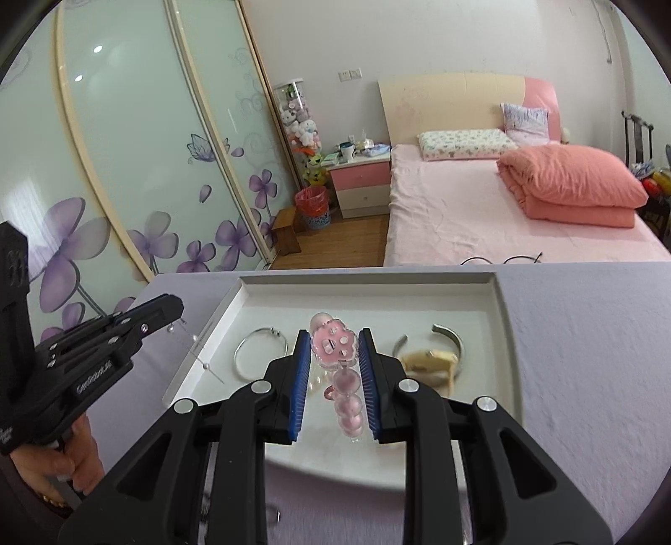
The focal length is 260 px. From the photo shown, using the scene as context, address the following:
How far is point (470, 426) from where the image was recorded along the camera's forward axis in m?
0.060

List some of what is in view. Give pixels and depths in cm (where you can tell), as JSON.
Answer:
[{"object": "bracelet", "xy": [336, 352]}, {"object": "thin pearl chain", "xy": [206, 366]}, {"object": "tray", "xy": [501, 319], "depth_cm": 20.2}]

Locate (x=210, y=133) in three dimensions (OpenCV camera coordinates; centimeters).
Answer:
(-72.1, -80.4, 122.2)

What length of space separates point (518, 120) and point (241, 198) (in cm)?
201.3

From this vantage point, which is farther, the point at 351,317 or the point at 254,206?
the point at 254,206

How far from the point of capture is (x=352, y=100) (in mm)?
1689

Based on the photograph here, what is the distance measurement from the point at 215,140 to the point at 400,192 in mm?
1085

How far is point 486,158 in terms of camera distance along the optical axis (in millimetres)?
1279

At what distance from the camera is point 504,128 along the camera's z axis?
55.29 inches

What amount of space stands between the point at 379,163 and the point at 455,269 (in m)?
1.608

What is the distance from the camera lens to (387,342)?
0.799 ft

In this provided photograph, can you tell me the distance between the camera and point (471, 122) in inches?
58.88

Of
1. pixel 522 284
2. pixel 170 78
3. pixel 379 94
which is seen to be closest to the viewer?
pixel 522 284

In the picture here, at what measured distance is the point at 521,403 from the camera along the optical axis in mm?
129

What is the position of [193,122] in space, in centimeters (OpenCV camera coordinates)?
(-78.4, -83.3, 110.4)

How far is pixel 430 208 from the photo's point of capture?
3.328ft

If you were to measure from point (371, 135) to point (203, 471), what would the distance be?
2148mm

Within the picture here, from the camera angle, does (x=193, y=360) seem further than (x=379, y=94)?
No
